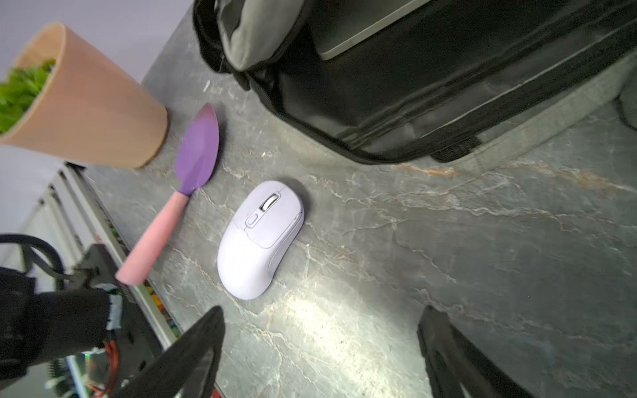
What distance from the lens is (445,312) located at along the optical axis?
161 mm

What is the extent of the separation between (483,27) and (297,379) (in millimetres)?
300

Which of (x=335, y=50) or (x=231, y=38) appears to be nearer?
(x=231, y=38)

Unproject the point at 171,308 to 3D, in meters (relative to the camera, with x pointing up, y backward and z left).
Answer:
(-0.117, -0.249, 0.163)

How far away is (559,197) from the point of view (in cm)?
15.4

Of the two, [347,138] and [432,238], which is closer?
[432,238]

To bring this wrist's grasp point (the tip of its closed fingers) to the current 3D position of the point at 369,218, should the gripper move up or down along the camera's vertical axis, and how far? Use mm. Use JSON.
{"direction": "up", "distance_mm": 33}

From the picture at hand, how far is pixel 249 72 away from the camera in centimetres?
17.9

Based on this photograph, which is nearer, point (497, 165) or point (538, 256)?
point (538, 256)

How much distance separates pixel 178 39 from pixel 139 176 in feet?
0.785

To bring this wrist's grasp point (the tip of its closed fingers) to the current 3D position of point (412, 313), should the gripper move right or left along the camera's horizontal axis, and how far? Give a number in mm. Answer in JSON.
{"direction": "right", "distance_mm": 71}

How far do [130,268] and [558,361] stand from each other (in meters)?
0.367

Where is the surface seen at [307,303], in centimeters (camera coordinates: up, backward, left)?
(-8.8, -19.8, 0.8)

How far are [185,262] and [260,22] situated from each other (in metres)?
0.239

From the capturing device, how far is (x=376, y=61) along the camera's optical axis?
20.0cm

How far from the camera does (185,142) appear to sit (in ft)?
0.985

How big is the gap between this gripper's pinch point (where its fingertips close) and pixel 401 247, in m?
0.110

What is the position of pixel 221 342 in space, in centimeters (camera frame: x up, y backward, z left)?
(-6.0, -9.8, 4.2)

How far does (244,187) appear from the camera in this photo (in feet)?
0.834

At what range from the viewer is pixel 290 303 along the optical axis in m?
0.203

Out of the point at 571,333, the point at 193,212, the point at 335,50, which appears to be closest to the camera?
the point at 571,333

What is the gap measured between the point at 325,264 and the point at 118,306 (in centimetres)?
25.8

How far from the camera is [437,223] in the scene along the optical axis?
0.579ft

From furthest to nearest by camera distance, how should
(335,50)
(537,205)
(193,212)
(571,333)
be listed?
(193,212) → (335,50) → (537,205) → (571,333)

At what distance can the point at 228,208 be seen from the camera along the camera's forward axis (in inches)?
10.03

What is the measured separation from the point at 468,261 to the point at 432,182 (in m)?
0.061

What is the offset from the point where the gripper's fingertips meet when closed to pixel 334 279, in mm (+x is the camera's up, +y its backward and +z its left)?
(-16, -99, -15)
